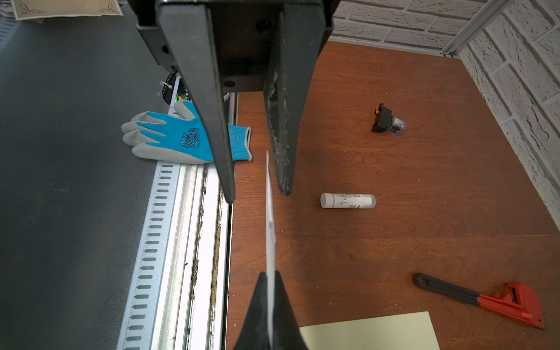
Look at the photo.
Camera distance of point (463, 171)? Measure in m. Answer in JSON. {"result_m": 0.454}
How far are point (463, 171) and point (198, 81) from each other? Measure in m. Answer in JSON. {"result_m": 0.610}
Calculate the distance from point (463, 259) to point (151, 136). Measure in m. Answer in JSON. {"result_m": 0.607}
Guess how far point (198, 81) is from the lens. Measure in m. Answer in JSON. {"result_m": 0.082}
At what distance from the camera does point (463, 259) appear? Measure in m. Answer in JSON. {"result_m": 0.368}
